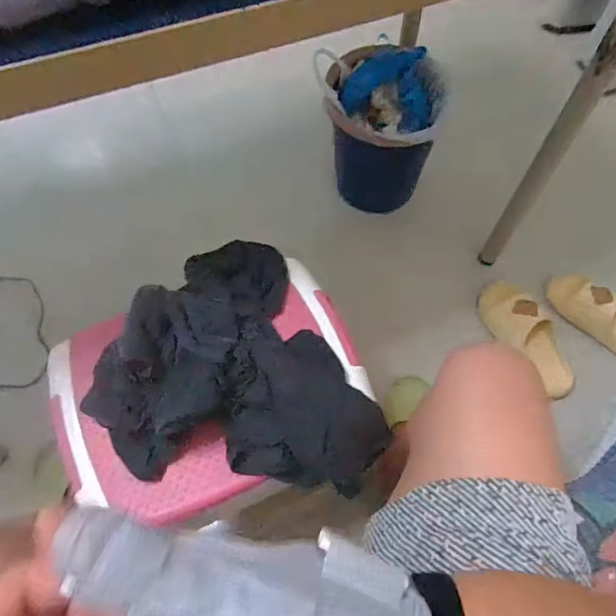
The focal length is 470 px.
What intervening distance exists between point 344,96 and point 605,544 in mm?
896

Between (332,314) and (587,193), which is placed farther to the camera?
(587,193)

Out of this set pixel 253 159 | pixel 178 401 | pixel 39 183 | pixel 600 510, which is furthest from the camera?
pixel 253 159

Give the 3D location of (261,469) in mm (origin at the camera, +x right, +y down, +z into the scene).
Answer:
(-44, 154, 453)

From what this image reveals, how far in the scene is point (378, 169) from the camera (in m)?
1.091

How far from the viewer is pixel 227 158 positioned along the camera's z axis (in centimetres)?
133.4

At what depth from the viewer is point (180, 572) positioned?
175 millimetres

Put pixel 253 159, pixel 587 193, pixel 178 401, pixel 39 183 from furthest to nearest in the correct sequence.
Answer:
1. pixel 587 193
2. pixel 253 159
3. pixel 39 183
4. pixel 178 401

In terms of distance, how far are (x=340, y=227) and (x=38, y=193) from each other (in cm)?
76.8

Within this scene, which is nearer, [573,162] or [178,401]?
[178,401]

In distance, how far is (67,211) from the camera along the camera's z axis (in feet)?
3.934

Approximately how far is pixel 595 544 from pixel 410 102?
2.888ft

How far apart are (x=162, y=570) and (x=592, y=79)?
2.598ft

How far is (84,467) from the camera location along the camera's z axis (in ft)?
1.534

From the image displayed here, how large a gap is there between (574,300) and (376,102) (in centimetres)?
60.1

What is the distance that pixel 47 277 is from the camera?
3.979 ft

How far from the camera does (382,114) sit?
102.1cm

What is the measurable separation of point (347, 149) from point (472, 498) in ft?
2.749

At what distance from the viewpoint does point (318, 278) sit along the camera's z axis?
1442 millimetres

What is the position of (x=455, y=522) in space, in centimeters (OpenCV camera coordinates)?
(13.0, 18.9, 40.5)

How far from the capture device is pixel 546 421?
1.488 feet

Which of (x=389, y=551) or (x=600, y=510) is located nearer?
(x=389, y=551)

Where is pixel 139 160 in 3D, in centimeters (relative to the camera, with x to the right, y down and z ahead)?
(-42.3, -37.2, 123.5)
